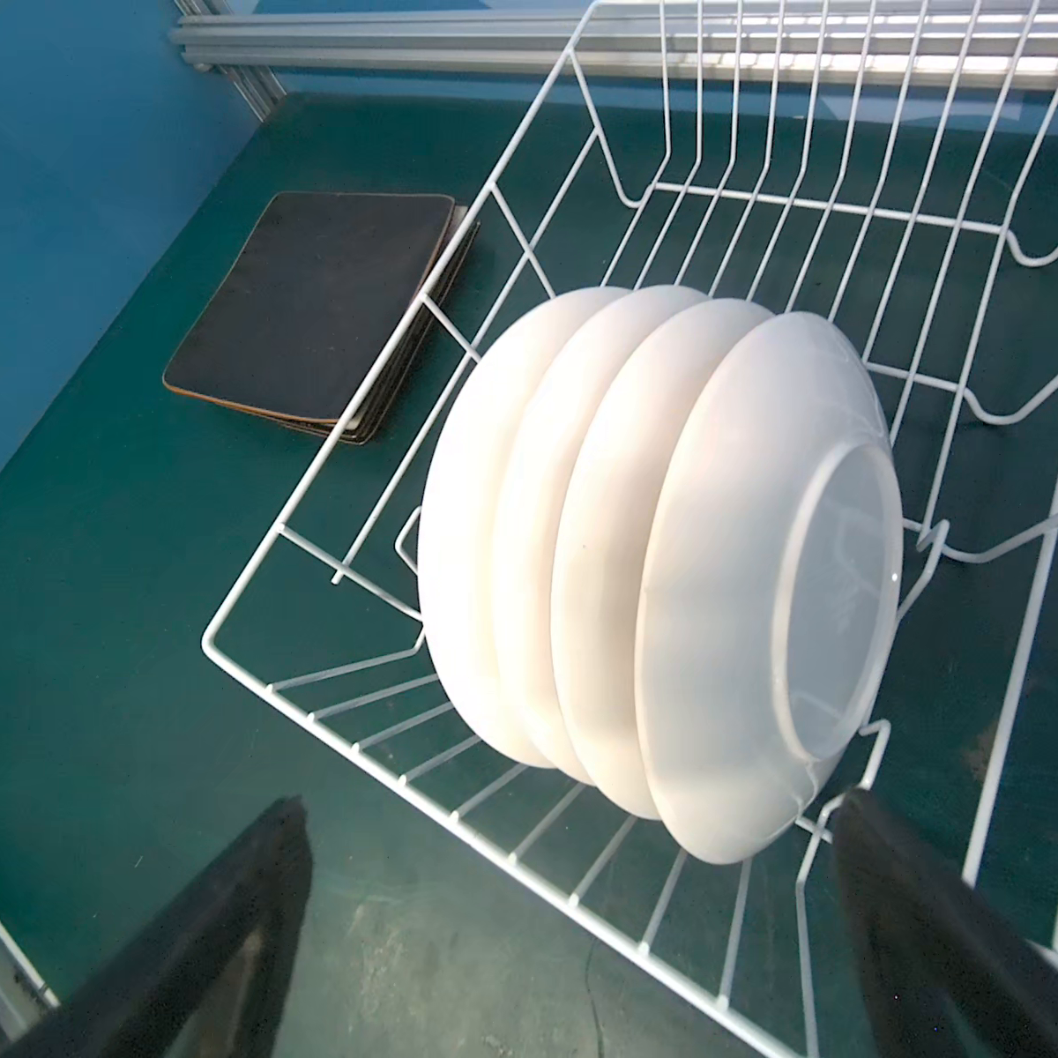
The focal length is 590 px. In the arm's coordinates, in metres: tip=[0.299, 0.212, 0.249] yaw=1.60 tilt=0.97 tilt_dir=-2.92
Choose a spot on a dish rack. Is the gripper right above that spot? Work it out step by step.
Dish rack: at (838, 82)
Where the gripper would land: (648, 817)
Error right in the image ~ 0.148 m
Error up in the image ~ 0.392 m
Image right, in the arm's axes = (cos(yaw), sin(yaw)) = (cos(1.60), sin(1.60)) = (-0.029, 1.000)
Image up, in the arm's axes = (-sin(yaw), cos(yaw)) = (-1.000, -0.029)
Move = error right * image right + error up * image up = 0.148 * (-0.029, 1.000) + 0.392 * (-1.000, -0.029) = (-0.396, 0.137) m
Goal = tip + move = (0.299, 0.212) + (-0.396, 0.137) = (-0.097, 0.349) m
Distance to move = sqrt((-0.396)**2 + 0.137**2) = 0.419 m
Lined up (within 0.02 m)? 0.419 >= 0.02, so no
